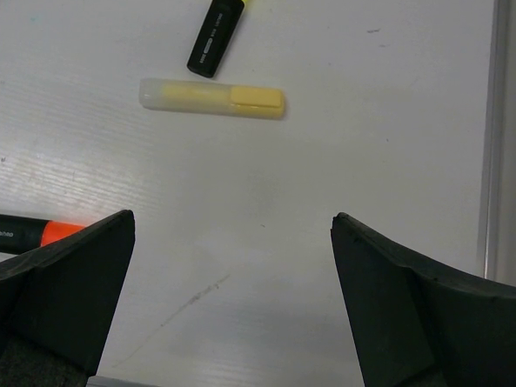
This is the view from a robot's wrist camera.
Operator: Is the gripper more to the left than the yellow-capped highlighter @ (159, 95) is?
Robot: No
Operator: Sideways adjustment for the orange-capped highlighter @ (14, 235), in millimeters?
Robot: 157 mm left
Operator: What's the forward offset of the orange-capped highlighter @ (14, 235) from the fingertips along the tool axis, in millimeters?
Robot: ~39 mm
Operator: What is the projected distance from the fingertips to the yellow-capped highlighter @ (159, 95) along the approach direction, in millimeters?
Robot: ~146 mm
